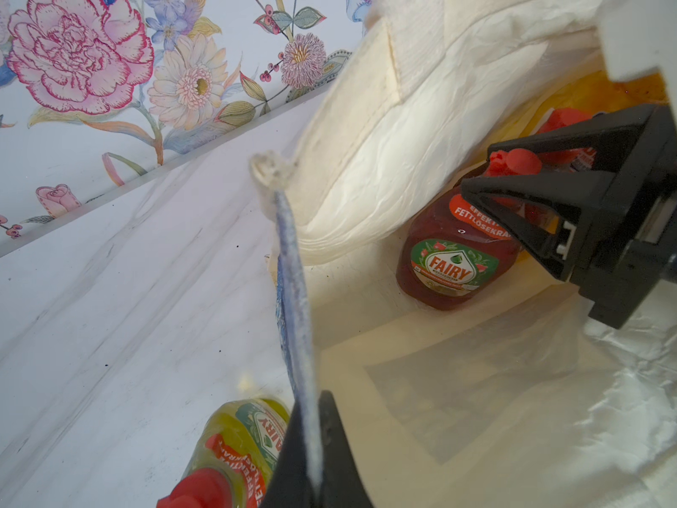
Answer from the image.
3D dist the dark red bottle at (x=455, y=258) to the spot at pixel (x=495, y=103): 4.3 inches
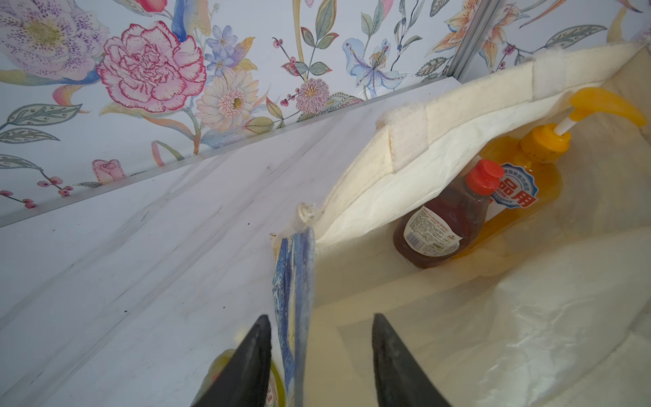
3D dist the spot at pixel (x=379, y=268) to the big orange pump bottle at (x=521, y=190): 8.3 inches
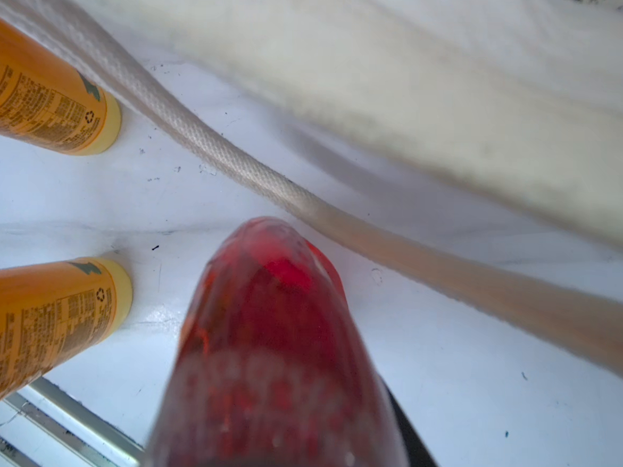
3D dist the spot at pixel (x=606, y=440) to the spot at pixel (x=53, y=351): 13.2 inches
